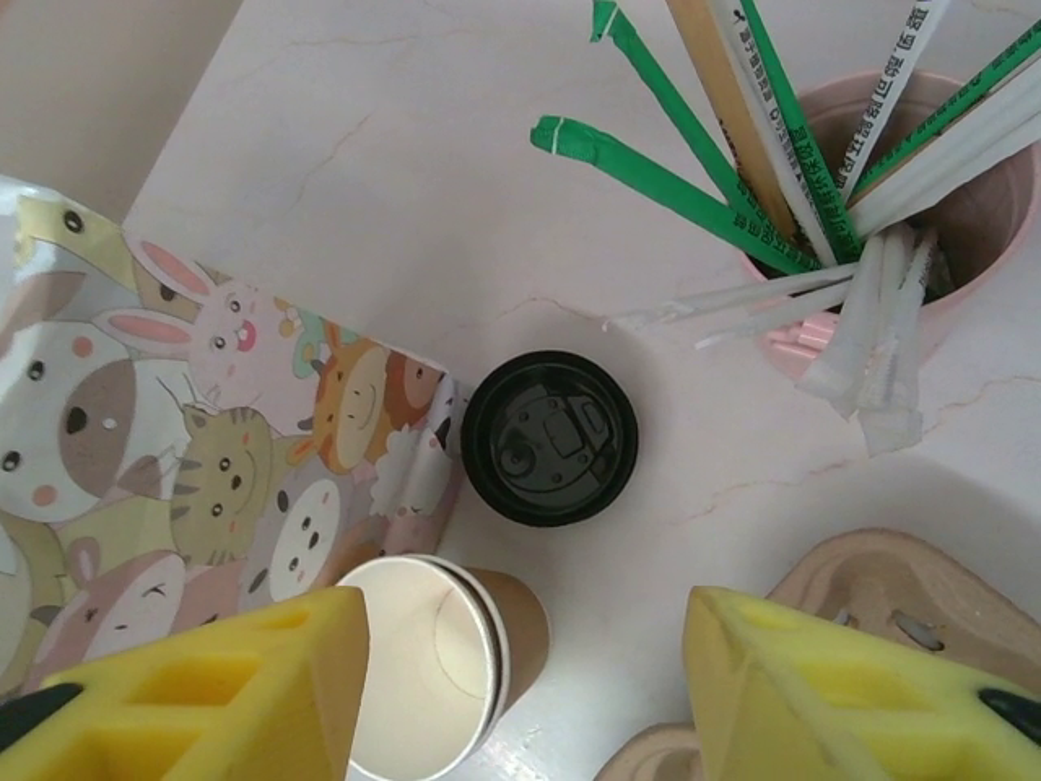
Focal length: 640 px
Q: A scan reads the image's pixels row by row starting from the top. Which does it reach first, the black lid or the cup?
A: The black lid
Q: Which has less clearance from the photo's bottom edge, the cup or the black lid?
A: The cup
